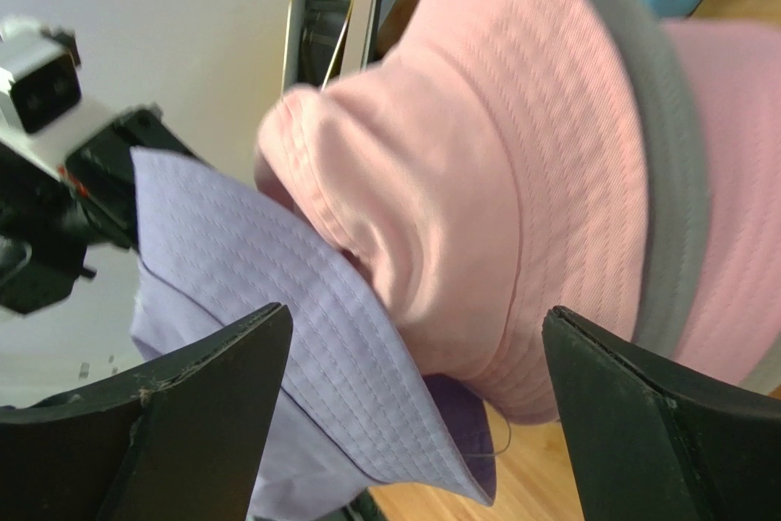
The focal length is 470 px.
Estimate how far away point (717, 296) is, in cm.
19.1
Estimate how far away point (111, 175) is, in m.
0.278
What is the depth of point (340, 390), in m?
0.206
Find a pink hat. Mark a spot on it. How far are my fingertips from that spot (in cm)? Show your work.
Where the fingertips would meet: at (412, 312), depth ≈ 14.9 cm
Pink hat: at (458, 163), depth ≈ 18.4 cm
Forward = object depth - fingertip depth = 18.4 - 14.9 = 3.5 cm
Right of the fingertips ≈ 1.8 cm
Down from the fingertips ≈ -5.5 cm
Total distance = √(forward² + right² + down²) = √(3.5² + 1.8² + (-5.5)²) = 6.8 cm
